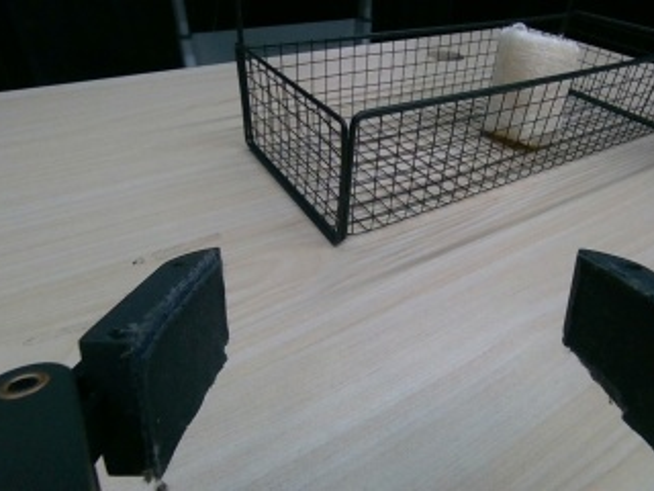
What's the 3D distance the spot at (182, 86) to the spot at (358, 311) (cm)?
=> 34.5 cm.
So how far away from us is the spot at (323, 328) in this picture (cm)?
=> 22.2 cm.
What depth would a depth sensor at the camera report for the spot at (358, 311) (cm)?
=> 23.0 cm.
i need the depth for the spot at (160, 46)
(in cm)
=> 135.2 cm.
